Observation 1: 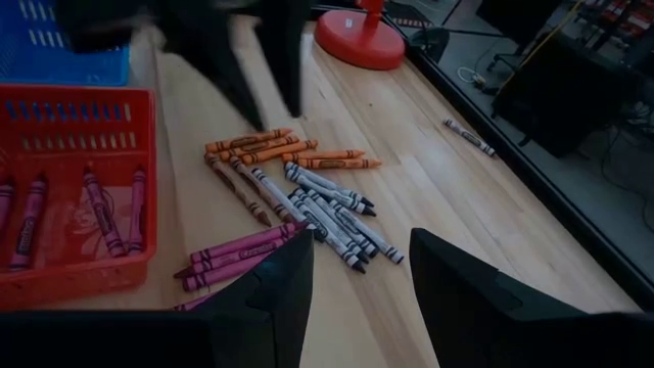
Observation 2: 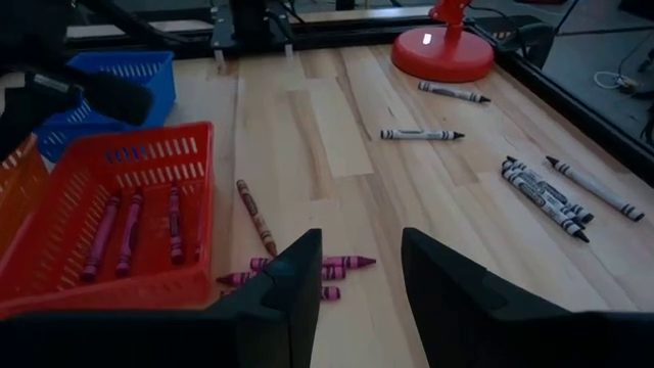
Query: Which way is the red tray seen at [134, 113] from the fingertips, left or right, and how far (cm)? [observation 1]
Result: 16.6 left
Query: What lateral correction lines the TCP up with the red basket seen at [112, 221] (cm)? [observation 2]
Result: 19.3 left
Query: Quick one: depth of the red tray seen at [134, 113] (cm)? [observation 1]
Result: 25.9
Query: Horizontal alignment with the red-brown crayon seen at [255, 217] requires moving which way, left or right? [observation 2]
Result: left
